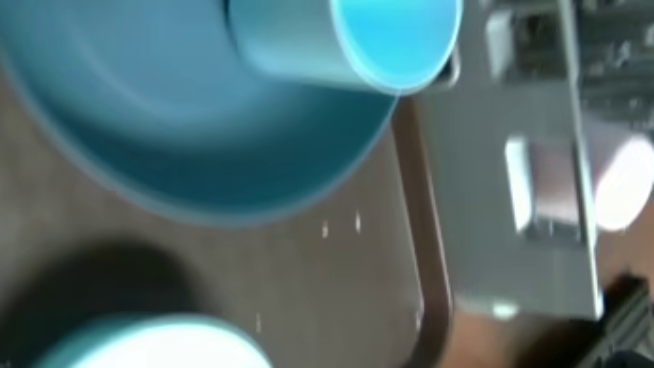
> Say the depth of the spot at pixel (349, 304). Answer in centimetres. Number only.
35.8
> Need the closer of the spot at pixel (334, 233) and the spot at pixel (293, 66) to the camera.
spot at pixel (293, 66)
> How far would I have to move to get from the spot at pixel (334, 233) to the spot at pixel (293, 66) in a straight line (centimetres)? Number only.
11.4
> What's the distance from my viewpoint to the spot at pixel (511, 68) (centimetres)? Number only.
33.8
> How far off is the spot at pixel (502, 99) from whoever took this picture (centimetres)? Number only.
34.3
> Give me the depth of the spot at pixel (583, 195). Answer in centimetres. Number only.
33.4
> How far from the camera would you say the spot at pixel (441, 80) is (centimetres)? Number only.
36.2
